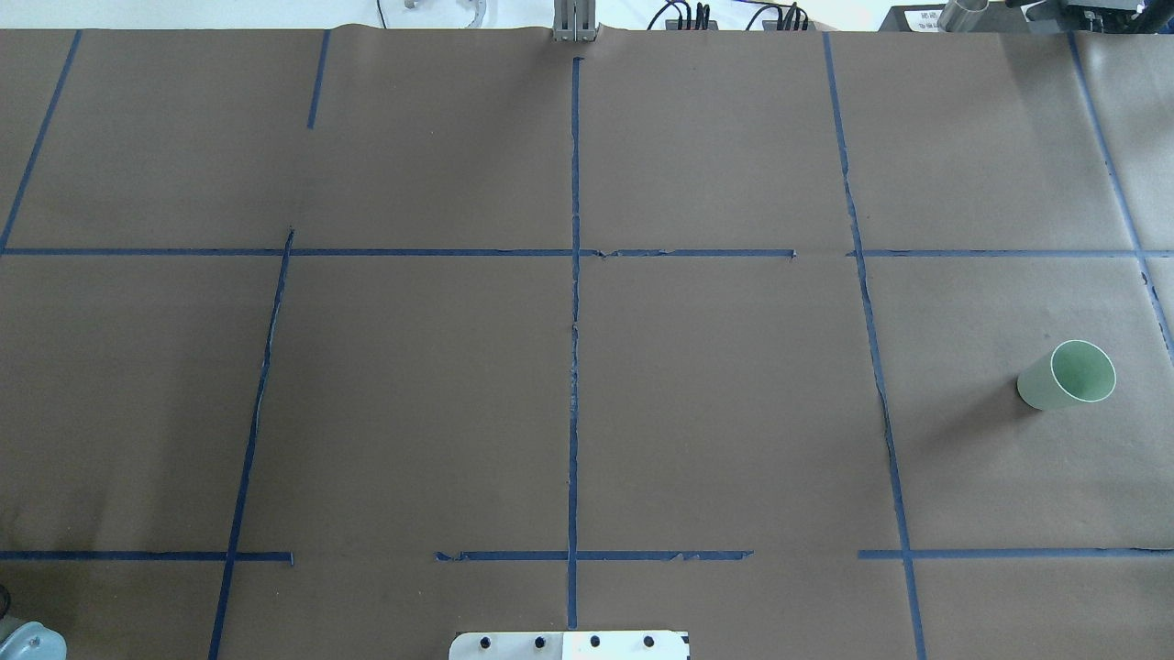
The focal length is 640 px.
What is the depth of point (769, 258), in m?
0.90
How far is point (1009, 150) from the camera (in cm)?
97.0
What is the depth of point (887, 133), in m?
0.97
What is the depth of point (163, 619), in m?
0.72
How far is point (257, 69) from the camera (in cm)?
101.1
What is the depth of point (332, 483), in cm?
78.5
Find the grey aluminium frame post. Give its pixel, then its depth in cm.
(573, 20), 99.4 cm
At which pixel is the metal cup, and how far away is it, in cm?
(958, 16), 107.4 cm
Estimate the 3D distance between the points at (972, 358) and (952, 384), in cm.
5.2
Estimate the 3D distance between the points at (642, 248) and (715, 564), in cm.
42.1
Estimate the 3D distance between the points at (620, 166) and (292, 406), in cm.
55.9
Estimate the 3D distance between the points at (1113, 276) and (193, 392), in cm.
124.7
